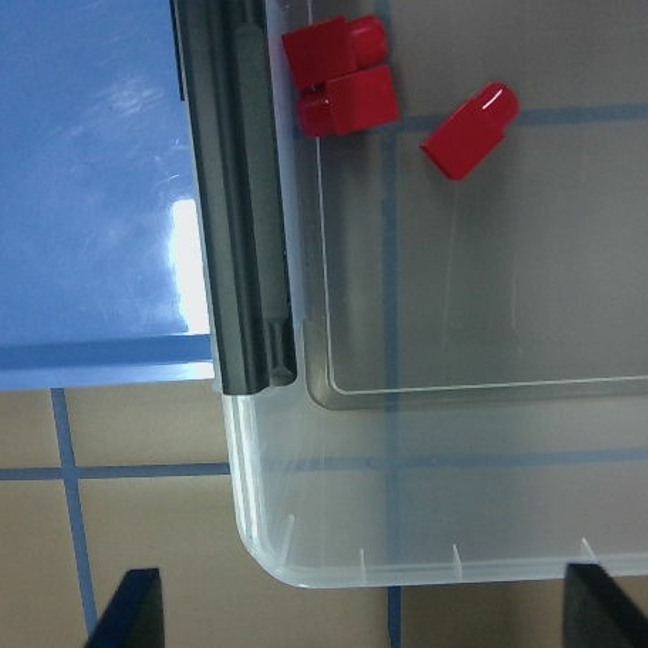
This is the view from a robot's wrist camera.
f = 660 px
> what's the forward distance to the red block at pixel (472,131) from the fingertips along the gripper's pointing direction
roughly 24 cm
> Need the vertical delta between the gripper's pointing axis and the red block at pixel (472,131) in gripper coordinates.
up by 15 cm
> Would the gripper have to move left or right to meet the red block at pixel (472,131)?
right
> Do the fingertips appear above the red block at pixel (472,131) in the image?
no
